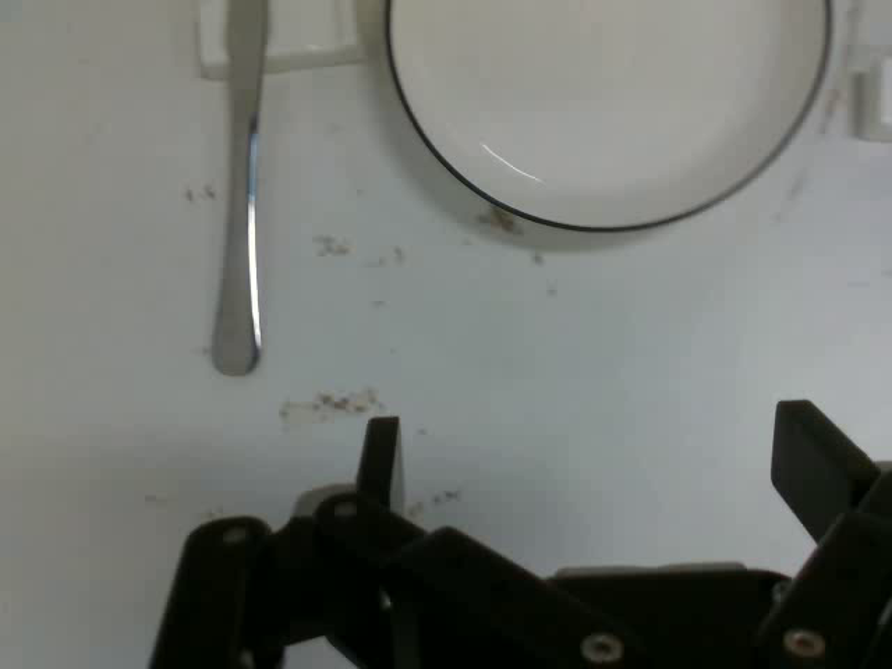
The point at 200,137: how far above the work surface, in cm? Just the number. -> 0.0
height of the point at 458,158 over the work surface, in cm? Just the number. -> 2.1
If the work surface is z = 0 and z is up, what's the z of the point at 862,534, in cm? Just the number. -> 24.8
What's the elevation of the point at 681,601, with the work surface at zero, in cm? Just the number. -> 25.3
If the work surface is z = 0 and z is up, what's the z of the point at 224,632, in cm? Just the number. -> 26.1
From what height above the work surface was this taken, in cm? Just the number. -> 36.6
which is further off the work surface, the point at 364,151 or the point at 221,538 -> point at 221,538
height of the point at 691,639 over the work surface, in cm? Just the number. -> 25.9
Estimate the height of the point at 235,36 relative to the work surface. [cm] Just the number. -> 1.5
